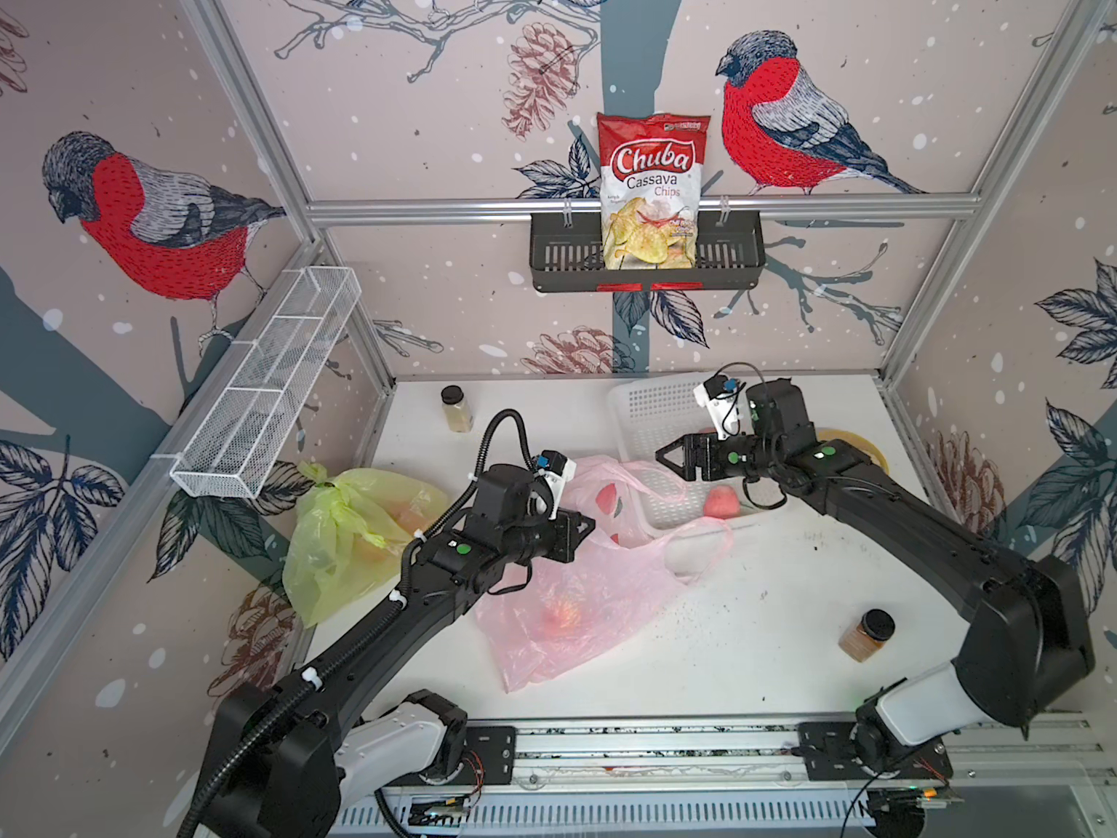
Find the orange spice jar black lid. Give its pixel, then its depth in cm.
(878, 625), 75.7 cm
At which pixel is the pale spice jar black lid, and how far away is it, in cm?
(452, 395), 106.8 cm
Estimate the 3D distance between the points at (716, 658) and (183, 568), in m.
0.77
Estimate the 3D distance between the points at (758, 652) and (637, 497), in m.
0.31
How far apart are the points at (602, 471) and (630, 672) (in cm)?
31.8
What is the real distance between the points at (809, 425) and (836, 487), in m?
0.10
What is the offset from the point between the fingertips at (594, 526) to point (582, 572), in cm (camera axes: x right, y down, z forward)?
-1.9, 7.6, 2.0
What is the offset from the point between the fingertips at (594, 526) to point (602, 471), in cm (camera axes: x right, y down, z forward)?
1.1, -7.8, 6.5
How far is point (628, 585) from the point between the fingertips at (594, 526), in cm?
11.2
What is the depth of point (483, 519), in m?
0.62
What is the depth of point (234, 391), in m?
0.74
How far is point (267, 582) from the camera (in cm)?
85.8
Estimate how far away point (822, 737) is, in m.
0.75
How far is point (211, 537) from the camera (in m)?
0.75
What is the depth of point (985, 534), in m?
0.98
